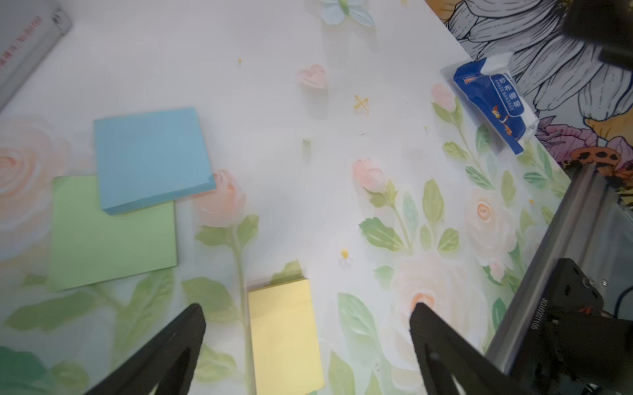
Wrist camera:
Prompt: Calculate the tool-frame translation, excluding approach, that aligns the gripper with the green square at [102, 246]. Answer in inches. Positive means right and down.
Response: [-6.2, 0.9]

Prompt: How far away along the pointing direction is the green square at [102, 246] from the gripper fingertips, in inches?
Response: 2.8

